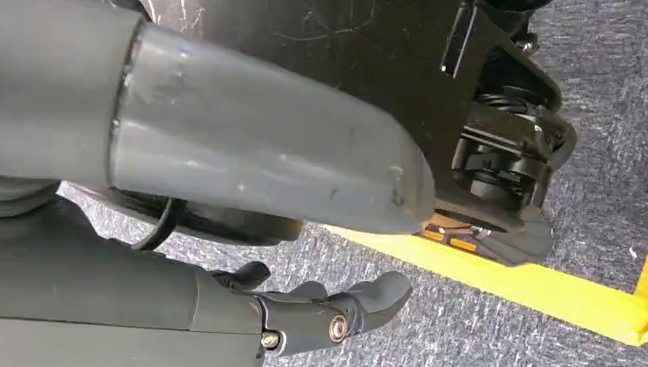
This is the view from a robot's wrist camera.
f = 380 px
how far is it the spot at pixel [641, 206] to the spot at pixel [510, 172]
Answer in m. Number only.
0.748
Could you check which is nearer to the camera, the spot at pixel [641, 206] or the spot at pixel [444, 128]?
spot at pixel [444, 128]
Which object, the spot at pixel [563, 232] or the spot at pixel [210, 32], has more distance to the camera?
spot at pixel [563, 232]
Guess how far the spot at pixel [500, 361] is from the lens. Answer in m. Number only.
0.834
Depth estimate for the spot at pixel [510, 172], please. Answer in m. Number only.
0.233
